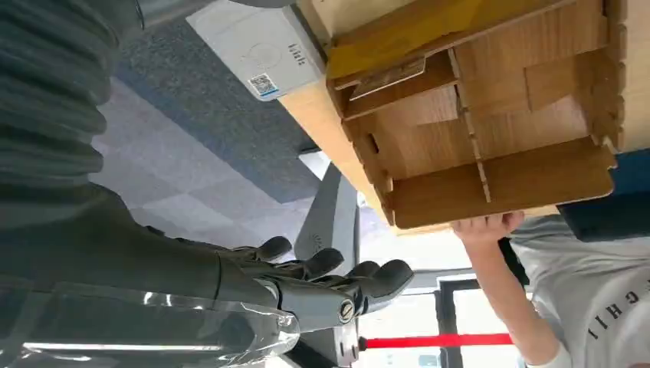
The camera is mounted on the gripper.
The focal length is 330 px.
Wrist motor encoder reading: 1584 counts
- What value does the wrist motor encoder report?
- The wrist motor encoder reports 1584 counts.
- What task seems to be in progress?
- A person seems to be steadying or positioning a compartmented wooden container near the robot, possibly in preparation for a handling task.
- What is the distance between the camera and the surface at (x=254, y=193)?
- Looks like 82.8 in.
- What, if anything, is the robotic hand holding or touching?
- The robotic hand does not appear to be holding or touching anything.
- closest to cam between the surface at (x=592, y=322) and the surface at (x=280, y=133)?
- the surface at (x=592, y=322)
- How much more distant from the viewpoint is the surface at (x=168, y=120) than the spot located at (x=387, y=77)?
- By about 52.2 in.
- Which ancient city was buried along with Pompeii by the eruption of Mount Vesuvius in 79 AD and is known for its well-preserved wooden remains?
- The city was Herculaneum.
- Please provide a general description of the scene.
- The view is an indoor space that appears upside down, with a grey tiled floor and bright windows in the background. A light wooden surface carries a divided wooden container and a white box-like item bearing a square printed code. Dark robotic equipment fills the left side, and part of a person in a light-coloured shirt is visible on the right.
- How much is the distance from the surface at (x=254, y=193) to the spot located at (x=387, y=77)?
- Close to 75.9 in.
